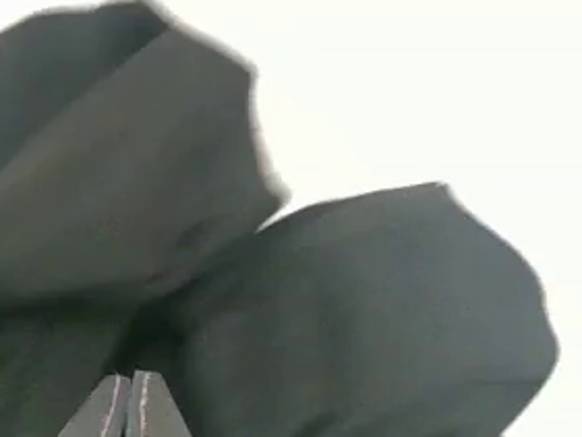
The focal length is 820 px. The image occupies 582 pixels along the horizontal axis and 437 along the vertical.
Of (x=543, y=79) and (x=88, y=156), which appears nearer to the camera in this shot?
(x=88, y=156)

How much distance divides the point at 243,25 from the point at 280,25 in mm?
18

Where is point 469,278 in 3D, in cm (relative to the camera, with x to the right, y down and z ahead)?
(6.2, 2.2, 30.1)

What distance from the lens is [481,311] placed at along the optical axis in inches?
11.72

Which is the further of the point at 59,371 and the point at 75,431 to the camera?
the point at 59,371

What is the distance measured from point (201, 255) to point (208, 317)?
25 mm

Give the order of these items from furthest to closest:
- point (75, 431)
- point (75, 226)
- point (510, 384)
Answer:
point (510, 384) > point (75, 226) > point (75, 431)

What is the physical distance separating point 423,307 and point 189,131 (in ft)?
0.327

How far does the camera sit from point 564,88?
14.16 inches

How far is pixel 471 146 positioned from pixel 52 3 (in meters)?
0.222

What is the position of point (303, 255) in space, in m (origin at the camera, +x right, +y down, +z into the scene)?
(0.004, 0.013, 0.288)

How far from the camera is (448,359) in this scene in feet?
0.937

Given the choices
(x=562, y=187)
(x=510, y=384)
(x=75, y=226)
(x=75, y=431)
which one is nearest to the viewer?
(x=75, y=431)

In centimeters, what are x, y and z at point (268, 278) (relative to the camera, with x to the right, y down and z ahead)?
(-0.8, 2.1, 28.7)

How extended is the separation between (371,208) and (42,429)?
0.140 metres

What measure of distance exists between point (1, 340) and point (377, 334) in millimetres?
128

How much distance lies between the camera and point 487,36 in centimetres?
37.0

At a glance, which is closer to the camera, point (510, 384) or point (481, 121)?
point (510, 384)

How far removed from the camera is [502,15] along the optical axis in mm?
371

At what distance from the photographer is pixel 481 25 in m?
0.372

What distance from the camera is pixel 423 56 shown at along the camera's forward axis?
1.227 feet

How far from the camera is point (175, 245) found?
273mm

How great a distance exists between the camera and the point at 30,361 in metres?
0.271
